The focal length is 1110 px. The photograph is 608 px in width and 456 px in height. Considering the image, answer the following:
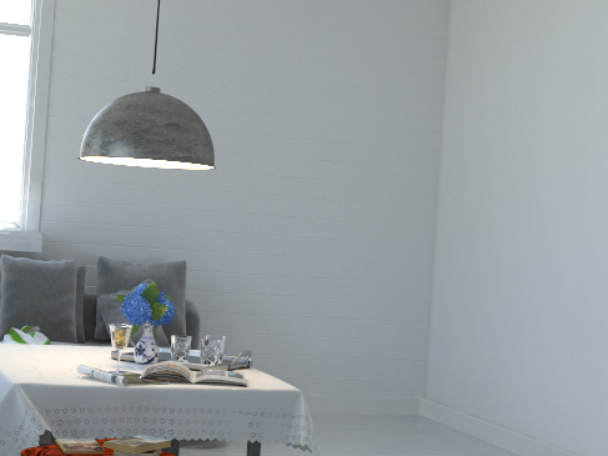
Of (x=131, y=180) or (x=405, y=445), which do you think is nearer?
(x=405, y=445)

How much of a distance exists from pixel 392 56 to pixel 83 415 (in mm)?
5189

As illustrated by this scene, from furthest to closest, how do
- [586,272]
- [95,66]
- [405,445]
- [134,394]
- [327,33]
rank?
[327,33] → [95,66] → [405,445] → [586,272] → [134,394]

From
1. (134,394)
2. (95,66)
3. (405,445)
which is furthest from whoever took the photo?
(95,66)

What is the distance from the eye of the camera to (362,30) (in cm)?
850

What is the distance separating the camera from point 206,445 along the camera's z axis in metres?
6.67

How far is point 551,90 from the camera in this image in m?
7.26

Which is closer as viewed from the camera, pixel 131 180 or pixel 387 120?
pixel 131 180

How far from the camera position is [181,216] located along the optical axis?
8036 mm

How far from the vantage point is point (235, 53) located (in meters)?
8.16

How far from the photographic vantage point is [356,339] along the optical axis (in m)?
8.52

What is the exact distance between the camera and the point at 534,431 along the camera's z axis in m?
7.19

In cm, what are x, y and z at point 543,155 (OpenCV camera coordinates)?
(155, -47, 730)

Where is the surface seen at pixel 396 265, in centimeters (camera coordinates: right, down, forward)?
(71, 29, 861)

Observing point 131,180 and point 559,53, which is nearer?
point 559,53

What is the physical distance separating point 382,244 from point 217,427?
451 centimetres

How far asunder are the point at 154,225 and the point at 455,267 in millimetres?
2263

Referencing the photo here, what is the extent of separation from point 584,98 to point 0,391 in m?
4.20

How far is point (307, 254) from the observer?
330 inches

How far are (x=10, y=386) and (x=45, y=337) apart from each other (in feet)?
9.37

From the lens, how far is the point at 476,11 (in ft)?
27.2

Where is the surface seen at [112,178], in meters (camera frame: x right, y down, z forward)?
(-1.37, -0.36, 7.87)

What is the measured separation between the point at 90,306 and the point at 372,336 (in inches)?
90.3
